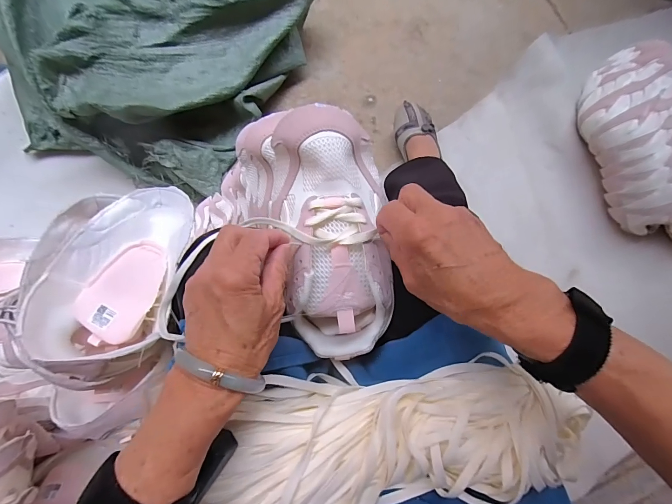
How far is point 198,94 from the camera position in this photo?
678 millimetres

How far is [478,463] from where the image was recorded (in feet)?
0.860

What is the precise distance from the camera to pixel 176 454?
196 millimetres

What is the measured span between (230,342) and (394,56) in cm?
86.4

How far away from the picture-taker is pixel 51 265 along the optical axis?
38.4 cm

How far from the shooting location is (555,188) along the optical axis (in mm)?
758

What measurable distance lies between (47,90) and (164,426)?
0.714 metres

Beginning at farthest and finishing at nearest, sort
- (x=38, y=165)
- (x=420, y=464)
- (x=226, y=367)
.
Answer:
(x=38, y=165), (x=420, y=464), (x=226, y=367)

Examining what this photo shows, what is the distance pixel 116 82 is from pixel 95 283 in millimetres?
440

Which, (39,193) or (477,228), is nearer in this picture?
(477,228)

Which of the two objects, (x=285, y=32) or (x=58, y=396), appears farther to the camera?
(x=285, y=32)

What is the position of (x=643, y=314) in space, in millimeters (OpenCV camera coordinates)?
(673, 137, 720)

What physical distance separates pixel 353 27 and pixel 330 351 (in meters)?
0.859

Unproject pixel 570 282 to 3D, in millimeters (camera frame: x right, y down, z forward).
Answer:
(525, 69, 737)

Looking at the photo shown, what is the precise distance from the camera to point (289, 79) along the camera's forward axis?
804 mm

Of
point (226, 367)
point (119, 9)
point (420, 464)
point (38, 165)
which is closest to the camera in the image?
point (226, 367)

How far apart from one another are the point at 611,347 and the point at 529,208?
0.661 m

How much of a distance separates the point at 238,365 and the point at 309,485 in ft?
0.451

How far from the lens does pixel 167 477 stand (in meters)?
0.194

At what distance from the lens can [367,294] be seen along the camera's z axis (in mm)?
308

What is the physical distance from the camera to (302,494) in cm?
26.9

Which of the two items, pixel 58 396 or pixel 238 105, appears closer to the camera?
pixel 58 396

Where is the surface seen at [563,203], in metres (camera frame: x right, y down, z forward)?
(0.521, -0.111, 0.753)
